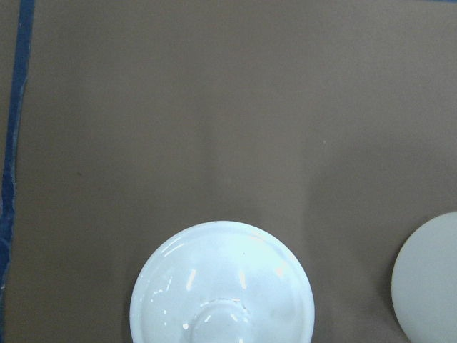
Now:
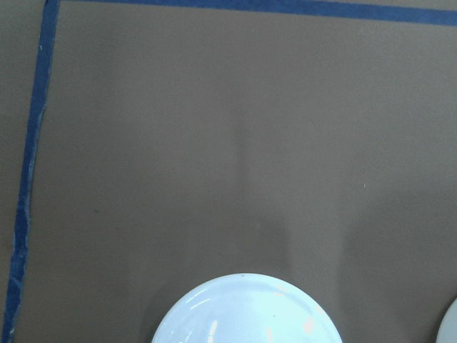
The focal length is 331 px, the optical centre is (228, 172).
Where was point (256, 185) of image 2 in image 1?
[227, 144]
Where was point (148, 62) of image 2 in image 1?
[123, 34]
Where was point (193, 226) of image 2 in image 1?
[170, 184]
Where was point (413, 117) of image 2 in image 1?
[366, 78]
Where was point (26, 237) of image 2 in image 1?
[13, 201]
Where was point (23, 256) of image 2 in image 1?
[10, 219]
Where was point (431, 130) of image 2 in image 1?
[382, 90]
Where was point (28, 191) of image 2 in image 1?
[13, 158]
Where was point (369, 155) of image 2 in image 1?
[328, 114]
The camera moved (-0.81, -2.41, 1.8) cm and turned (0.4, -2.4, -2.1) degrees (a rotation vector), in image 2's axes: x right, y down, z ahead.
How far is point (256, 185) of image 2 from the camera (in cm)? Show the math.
Match in image 1: (227, 144)
Lens distortion: small
With the camera's turn undone = (227, 144) rotated by (-0.4, 2.4, 2.1) degrees = (242, 147)
Parallax in y = 147 - 185 = -38 px
Pixels from centre = 147 - 172 = -25 px
Depth = (focal length * move down - pixels from centre * move ahead) / parallax = (331 * (-2.41) - (-25) * 1.8) / (-38) = (-797.71 - (-45)) / (-38) = -752.71 / (-38) = 19.8 cm
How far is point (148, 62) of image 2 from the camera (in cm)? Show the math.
Match in image 1: (123, 34)
Lens distortion: small
With the camera's turn undone = (123, 34) rotated by (-0.4, 2.4, 2.1) degrees = (143, 35)
Parallax in y = 35 - 62 = -27 px
Pixels from centre = 35 - 172 = -137 px
Depth = (focal length * move down - pixels from centre * move ahead) / parallax = (331 * (-2.41) - (-137) * 1.8) / (-27) = (-797.71 - (-246.6)) / (-27) = -551.11 / (-27) = 20.4 cm
